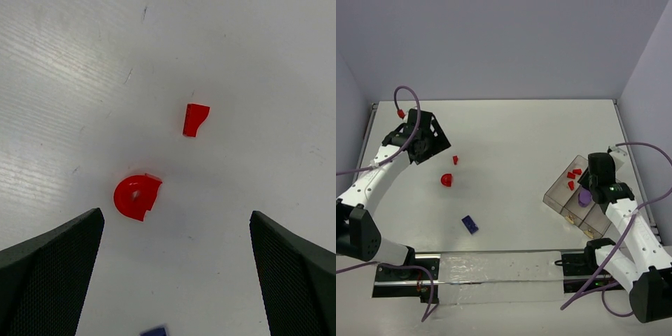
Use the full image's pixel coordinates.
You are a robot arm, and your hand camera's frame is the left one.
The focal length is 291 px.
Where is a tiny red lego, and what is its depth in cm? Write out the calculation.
Pixel: (194, 118)
Edge pixels: (193, 137), (198, 104)
Apparent size = sqrt((198 - 193)^2 + (137 - 104)^2) = 33 px
Physical size ≈ 3.1 cm
Distance from the camera = focal length * physical size / apparent size = 291 * 3.1 / 33 = 27.3 cm
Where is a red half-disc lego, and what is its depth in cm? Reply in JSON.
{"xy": [136, 197], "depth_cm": 28.6}
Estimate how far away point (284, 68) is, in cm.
30.9
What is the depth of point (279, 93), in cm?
31.4
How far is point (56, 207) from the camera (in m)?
0.279
